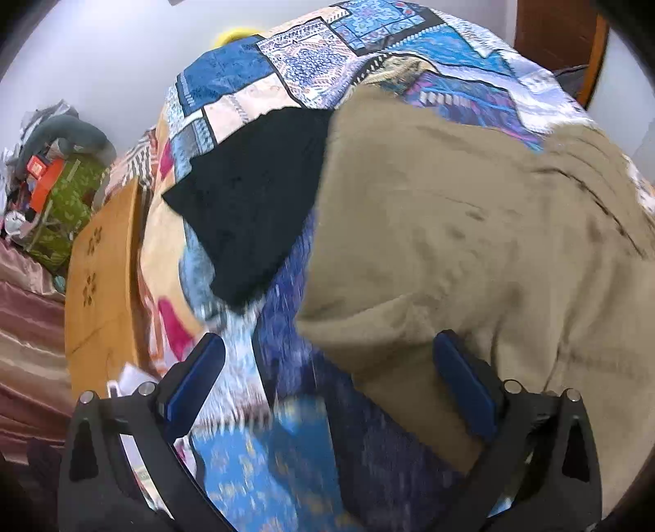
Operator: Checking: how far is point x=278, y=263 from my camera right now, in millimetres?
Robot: Roughly 237 millimetres.
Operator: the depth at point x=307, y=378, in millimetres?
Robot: Its depth is about 135 millimetres.
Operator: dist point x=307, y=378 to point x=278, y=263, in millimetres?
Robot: That's roughly 127 millimetres.
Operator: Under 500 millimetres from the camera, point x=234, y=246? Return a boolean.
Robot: true
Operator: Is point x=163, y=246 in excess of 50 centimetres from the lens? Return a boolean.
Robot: false
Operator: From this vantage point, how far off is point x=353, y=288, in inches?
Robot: Point x=353, y=288 sits about 4.7 inches away.
